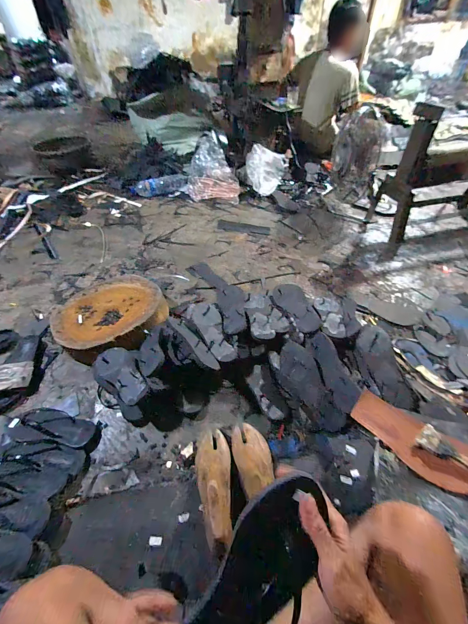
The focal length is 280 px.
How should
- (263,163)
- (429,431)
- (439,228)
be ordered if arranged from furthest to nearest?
(263,163), (439,228), (429,431)

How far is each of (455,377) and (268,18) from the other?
77.12 inches

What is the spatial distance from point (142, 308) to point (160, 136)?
4.475 feet

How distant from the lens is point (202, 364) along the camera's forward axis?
690mm

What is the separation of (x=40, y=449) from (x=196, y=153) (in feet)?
4.997

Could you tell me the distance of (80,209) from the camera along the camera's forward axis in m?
1.536

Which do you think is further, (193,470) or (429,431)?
(193,470)

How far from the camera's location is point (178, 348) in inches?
30.29

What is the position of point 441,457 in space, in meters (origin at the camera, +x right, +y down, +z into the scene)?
(0.407, 0.287, 0.542)

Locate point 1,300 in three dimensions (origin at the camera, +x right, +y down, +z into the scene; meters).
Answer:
(-0.947, -0.046, 1.122)

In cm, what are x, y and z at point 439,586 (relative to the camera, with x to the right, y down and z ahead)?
(26.3, 35.1, 35.2)

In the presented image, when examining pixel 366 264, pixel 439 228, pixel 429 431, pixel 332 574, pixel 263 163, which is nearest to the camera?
pixel 332 574

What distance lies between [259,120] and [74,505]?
6.910 ft

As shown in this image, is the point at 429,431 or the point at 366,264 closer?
the point at 429,431

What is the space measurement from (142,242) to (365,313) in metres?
1.033

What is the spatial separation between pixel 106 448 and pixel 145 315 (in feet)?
1.263

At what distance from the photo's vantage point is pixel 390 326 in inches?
37.36

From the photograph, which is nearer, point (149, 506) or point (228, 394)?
point (149, 506)

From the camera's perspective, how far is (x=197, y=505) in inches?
23.46

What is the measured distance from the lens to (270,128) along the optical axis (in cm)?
179.5

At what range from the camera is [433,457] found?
0.547 metres

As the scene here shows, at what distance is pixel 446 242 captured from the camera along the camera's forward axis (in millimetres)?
1304

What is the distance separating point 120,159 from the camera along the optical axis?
6.113 ft
